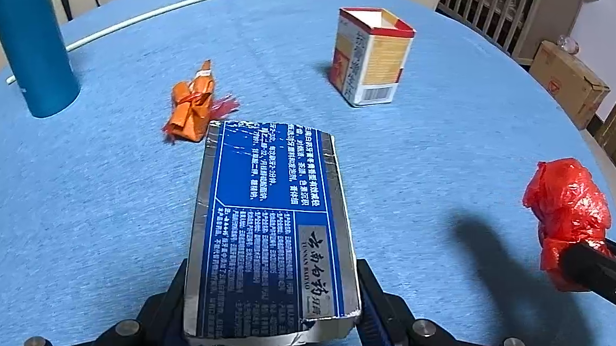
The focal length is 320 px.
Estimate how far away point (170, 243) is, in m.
0.190
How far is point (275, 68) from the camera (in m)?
0.318
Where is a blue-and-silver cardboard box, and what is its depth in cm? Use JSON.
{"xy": [270, 279], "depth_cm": 9.6}
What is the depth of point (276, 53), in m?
0.338
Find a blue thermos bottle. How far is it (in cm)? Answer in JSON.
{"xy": [28, 25], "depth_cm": 19.8}
